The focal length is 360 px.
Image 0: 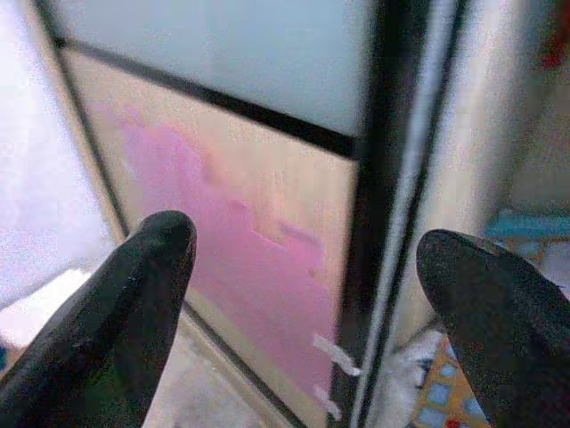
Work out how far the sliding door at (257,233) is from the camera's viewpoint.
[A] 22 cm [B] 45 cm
B
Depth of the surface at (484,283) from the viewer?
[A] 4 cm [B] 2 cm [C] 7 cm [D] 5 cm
C
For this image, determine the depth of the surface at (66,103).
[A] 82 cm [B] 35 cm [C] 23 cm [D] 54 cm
A
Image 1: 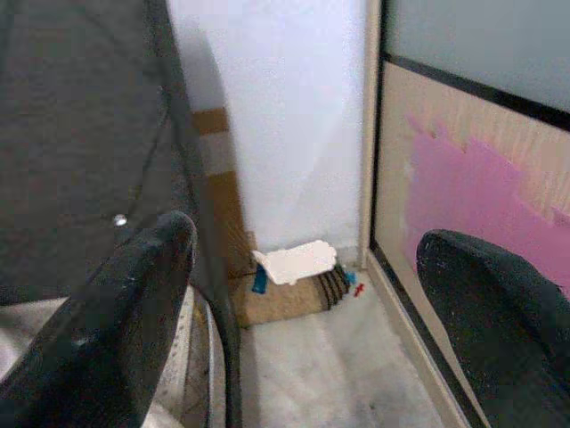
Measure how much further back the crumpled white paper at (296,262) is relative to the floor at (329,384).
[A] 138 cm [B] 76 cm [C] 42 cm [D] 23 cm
D
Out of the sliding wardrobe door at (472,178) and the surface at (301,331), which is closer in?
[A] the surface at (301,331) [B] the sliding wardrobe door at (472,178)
B
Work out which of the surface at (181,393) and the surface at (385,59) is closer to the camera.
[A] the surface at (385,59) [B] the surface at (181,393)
B
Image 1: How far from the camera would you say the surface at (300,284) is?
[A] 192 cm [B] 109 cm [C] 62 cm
B
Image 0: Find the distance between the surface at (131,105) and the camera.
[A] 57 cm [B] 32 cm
A
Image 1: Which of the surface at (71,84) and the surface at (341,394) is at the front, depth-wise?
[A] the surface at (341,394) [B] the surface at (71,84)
B
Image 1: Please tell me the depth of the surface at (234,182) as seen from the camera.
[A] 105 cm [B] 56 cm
A
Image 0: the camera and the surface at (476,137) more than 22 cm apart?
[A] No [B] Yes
B
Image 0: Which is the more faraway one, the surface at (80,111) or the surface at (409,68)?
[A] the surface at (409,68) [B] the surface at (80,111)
B
